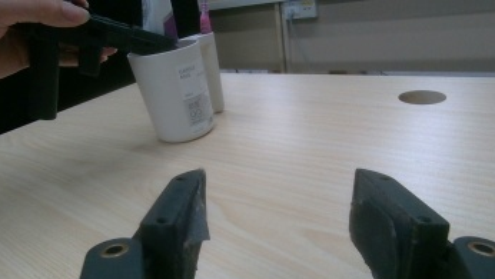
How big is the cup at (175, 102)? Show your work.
Actual size ≈ 9.2 cm
Opposite edges: (164, 54), (185, 140)
Apparent size = √((185 − 164)² + (140 − 54)²) = 89 px
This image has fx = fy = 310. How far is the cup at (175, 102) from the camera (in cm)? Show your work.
Distance from the camera = focal length × actual size ÷ apparent size = 310 × 9.2 ÷ 89 = 32.0 cm
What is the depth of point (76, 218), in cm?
25.3
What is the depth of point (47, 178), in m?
0.325
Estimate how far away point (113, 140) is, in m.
0.388
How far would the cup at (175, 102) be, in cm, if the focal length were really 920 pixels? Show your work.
Distance from the camera = focal length × actual size ÷ apparent size = 920 × 9.2 ÷ 89 = 95.1 cm
